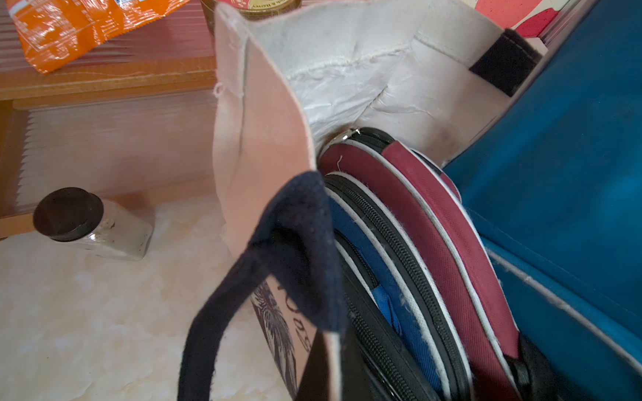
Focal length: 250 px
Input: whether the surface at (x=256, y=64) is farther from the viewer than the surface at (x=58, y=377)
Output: No
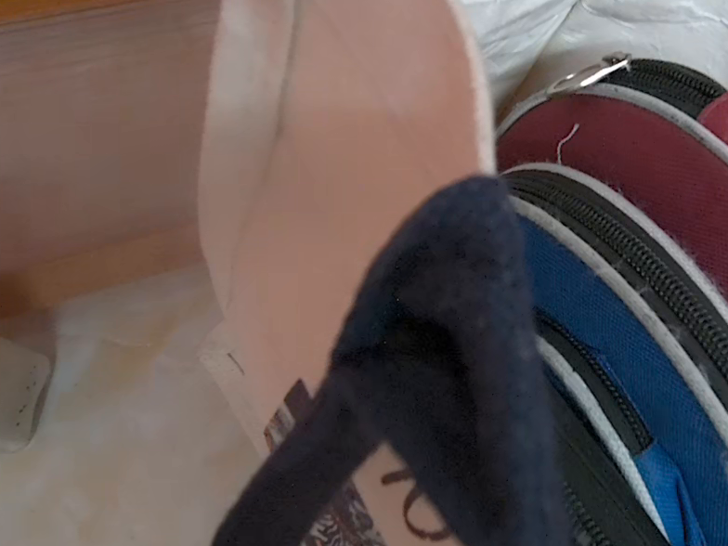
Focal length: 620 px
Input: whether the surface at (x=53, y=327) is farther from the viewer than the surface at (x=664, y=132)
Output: Yes
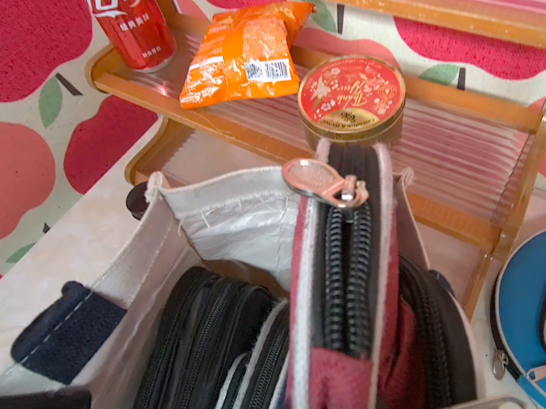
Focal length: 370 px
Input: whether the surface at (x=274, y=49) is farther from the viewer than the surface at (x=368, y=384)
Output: Yes
